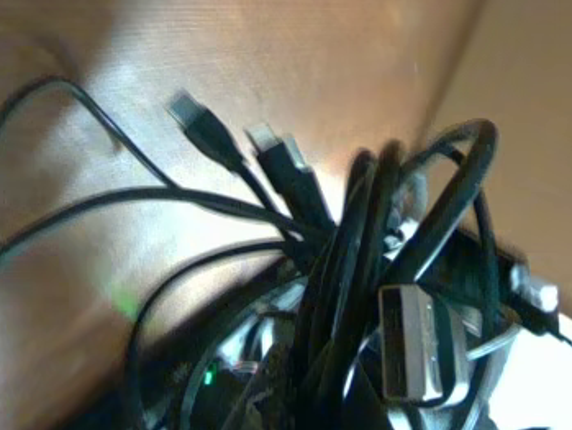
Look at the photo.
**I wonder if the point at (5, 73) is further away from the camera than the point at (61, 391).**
no

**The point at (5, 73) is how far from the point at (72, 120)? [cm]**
3.6 centimetres

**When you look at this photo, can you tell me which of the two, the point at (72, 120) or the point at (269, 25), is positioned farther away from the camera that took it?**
the point at (269, 25)

